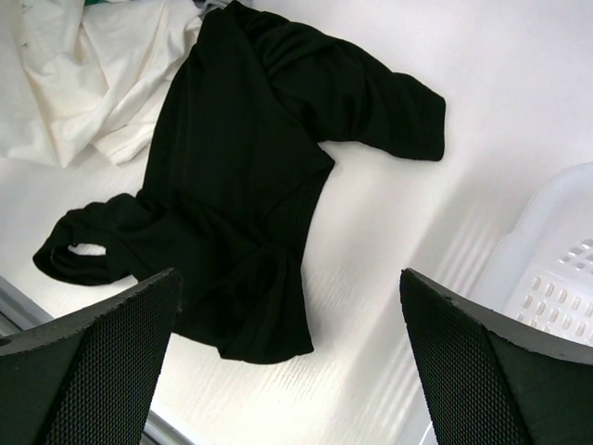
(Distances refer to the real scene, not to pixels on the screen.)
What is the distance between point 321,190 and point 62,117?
0.270 meters

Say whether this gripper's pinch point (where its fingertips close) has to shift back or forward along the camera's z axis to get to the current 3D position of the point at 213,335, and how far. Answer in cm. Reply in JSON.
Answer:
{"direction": "forward", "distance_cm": 13.4}

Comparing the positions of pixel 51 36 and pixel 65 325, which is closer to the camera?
pixel 65 325

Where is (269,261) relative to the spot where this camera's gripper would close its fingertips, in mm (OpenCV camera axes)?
(-19, 10, 149)

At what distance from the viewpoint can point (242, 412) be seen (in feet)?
0.986

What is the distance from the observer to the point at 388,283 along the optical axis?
30.2 cm

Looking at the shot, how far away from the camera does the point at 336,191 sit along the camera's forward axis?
33.0 centimetres

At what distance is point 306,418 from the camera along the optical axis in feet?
0.951

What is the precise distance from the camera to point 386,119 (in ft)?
1.013

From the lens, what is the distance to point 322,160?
0.328 metres

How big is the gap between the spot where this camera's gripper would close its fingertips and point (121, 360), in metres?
0.069

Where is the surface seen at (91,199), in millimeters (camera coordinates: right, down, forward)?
(-216, -27, 379)

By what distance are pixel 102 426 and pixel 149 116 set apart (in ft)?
1.089

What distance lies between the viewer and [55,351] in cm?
7.2

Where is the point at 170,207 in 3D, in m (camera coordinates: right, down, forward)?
(-0.107, -0.016, 0.310)

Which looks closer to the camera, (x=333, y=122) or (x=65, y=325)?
(x=65, y=325)

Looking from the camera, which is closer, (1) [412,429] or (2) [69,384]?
(2) [69,384]

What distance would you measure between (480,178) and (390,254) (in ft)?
0.331

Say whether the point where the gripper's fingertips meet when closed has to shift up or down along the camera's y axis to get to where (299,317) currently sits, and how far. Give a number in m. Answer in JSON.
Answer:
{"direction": "down", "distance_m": 0.052}

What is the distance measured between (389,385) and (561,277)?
154 millimetres

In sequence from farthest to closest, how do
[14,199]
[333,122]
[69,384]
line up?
1. [14,199]
2. [333,122]
3. [69,384]

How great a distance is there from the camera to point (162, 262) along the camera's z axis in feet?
1.000

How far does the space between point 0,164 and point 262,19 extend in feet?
1.128

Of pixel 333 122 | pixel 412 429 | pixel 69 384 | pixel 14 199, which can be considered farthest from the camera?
pixel 14 199

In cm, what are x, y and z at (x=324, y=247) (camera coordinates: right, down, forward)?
(2.5, 1.9, 32.0)

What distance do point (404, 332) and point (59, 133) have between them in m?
0.377

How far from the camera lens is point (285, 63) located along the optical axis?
30.9 centimetres
